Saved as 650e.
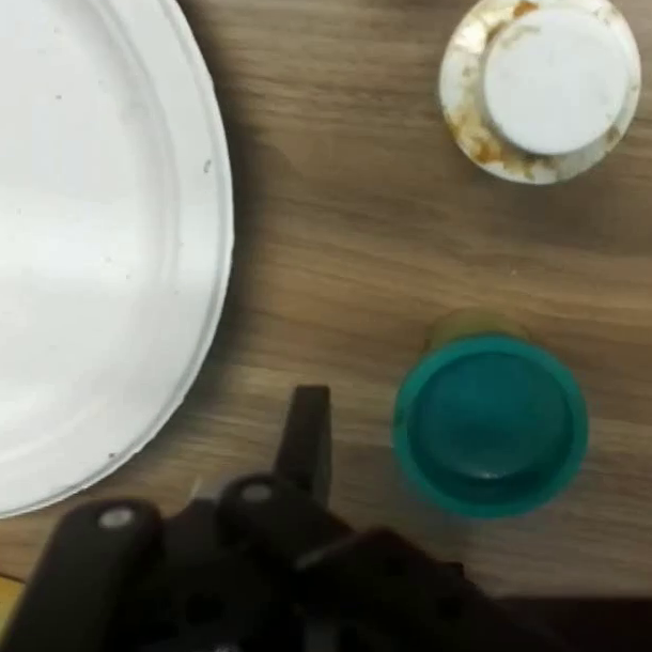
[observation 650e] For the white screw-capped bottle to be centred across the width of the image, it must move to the left.
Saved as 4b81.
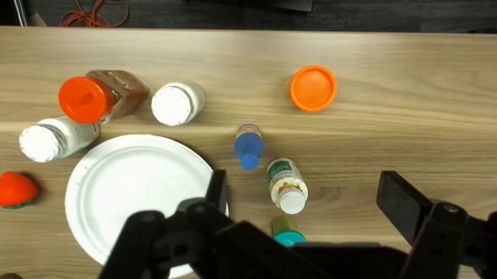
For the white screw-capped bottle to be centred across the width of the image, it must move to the right.
